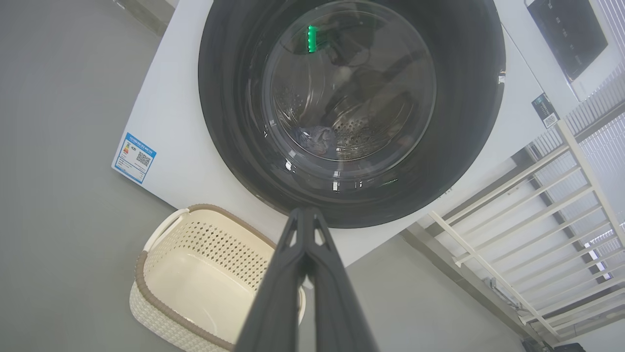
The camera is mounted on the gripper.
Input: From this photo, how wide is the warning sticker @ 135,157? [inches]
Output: Looks like 2.7 in.
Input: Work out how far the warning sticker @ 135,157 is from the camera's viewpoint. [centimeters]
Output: Maybe 47.9 cm.
